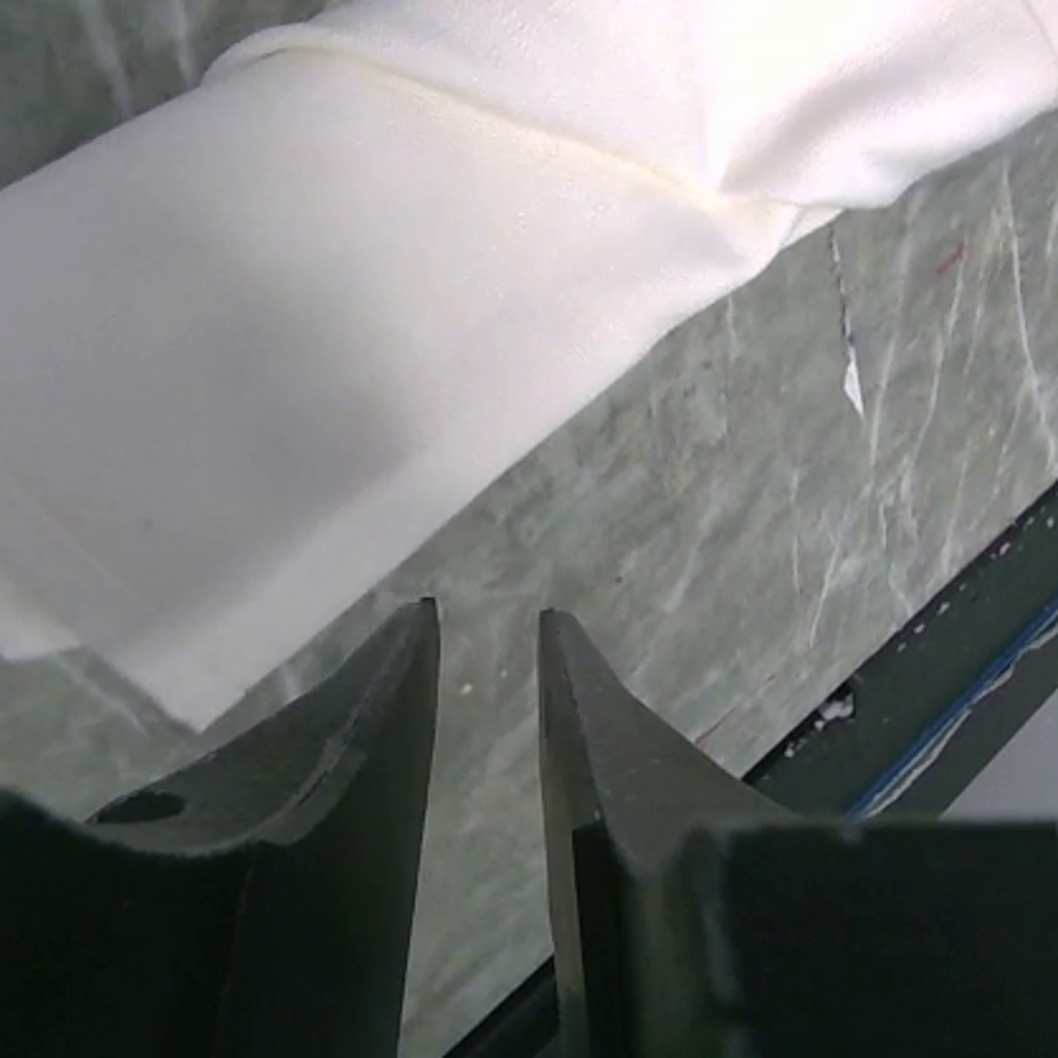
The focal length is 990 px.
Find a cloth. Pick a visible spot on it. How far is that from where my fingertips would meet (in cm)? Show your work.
Where the fingertips would meet: pixel (486, 630), depth ≈ 14.9 cm
Cloth: pixel (36, 391), depth ≈ 14.5 cm
Ahead = object depth - fingertip depth = 14.5 - 14.9 = -0.4 cm
Right of the fingertips ≈ -6.6 cm
Down from the fingertips ≈ -3.6 cm
Distance = √(ahead² + right² + down²) = √((-0.4)² + (-6.6)² + (-3.6)²) = 7.5 cm
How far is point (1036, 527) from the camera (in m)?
0.400
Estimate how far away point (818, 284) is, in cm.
27.4
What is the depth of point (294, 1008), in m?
0.071
